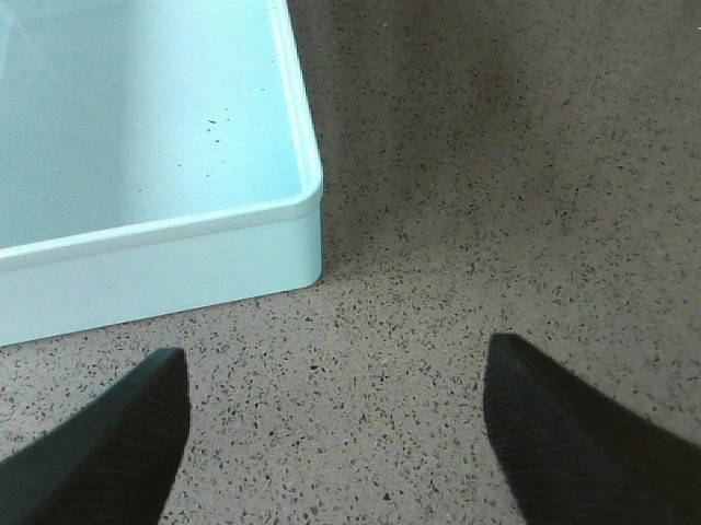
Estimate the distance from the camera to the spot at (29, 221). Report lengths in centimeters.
34.4
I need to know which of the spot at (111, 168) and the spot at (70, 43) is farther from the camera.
spot at (70, 43)
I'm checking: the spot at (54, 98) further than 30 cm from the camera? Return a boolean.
True
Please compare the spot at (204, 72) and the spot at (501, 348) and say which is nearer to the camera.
spot at (501, 348)
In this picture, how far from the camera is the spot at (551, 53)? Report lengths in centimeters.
39.9
